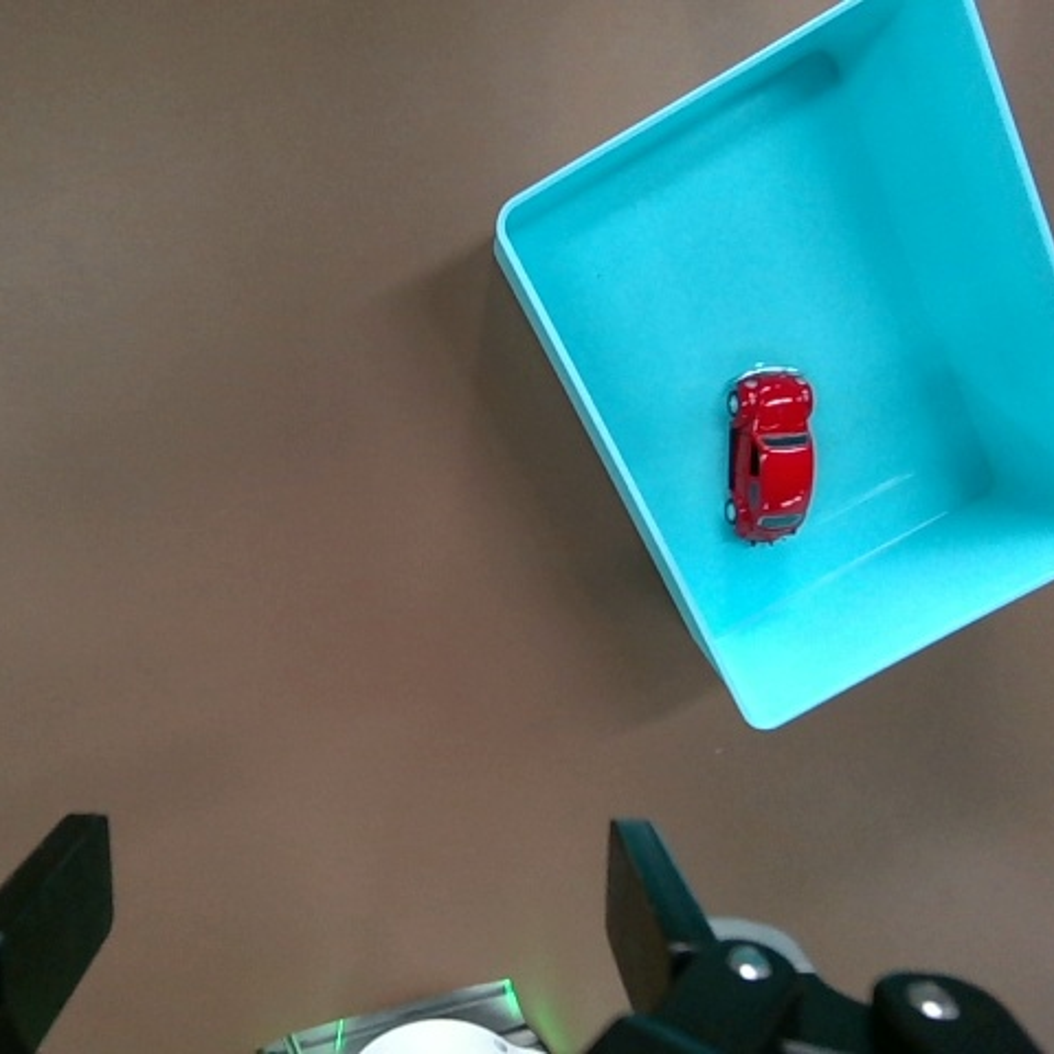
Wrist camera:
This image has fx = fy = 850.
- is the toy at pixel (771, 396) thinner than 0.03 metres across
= no
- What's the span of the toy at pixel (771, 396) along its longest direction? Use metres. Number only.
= 0.107
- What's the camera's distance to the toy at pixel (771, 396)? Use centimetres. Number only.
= 50.4
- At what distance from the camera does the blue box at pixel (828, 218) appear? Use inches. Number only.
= 19.8
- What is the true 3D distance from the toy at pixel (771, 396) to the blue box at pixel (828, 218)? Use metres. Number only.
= 0.111
